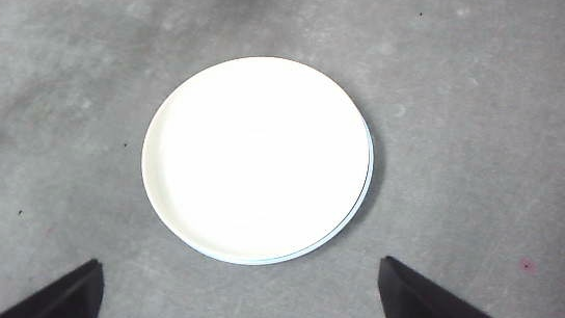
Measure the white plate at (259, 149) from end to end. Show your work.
Actual size ≈ 20.2 cm
Endpoints: (179, 237), (333, 83)
Size in the image = √((333 − 179)² + (237 − 83)²) = 218 px
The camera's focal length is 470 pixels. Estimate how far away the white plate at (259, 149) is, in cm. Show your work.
Depth = focal length × actual size ÷ size in the image = 470 × 20.2 ÷ 218 = 43.6 cm
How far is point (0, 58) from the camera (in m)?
0.591
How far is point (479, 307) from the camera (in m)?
0.349
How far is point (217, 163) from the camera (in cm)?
44.8
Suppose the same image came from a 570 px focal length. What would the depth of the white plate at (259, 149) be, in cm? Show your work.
Depth = focal length × actual size ÷ size in the image = 570 × 20.2 ÷ 218 = 52.8 cm
